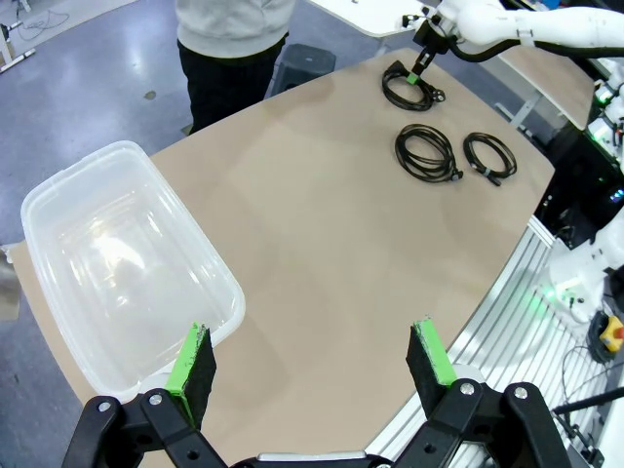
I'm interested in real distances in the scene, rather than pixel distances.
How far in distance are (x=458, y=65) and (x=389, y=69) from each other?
2.258 m

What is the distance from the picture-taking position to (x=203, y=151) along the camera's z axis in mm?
627

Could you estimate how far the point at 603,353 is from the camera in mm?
734

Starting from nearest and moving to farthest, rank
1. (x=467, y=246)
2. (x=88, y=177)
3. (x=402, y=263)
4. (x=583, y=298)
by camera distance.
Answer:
(x=88, y=177) → (x=402, y=263) → (x=467, y=246) → (x=583, y=298)

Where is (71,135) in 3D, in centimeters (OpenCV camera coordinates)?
(-137.9, -61.0, 165.0)

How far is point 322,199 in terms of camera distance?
624mm

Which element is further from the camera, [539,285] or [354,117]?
[539,285]

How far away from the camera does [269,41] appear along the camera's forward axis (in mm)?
809

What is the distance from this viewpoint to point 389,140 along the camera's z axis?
73.9 cm

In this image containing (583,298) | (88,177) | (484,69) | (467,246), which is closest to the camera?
(88,177)

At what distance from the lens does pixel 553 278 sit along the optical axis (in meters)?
0.813

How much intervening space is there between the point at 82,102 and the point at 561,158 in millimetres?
2822

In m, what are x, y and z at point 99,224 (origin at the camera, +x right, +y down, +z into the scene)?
(-0.339, -0.026, 0.500)

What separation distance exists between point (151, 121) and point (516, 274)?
1.906m

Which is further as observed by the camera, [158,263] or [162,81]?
[162,81]

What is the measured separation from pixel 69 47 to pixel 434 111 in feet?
9.063

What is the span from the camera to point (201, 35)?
0.737 metres

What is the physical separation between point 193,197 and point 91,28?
282.1cm

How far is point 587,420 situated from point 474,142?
2.667ft

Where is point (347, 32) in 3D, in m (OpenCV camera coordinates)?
(0.298, -1.681, 2.509)

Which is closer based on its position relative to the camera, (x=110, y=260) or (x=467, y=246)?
(x=110, y=260)

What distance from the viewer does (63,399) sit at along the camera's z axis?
106.4cm

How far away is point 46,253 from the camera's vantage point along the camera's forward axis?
0.397m
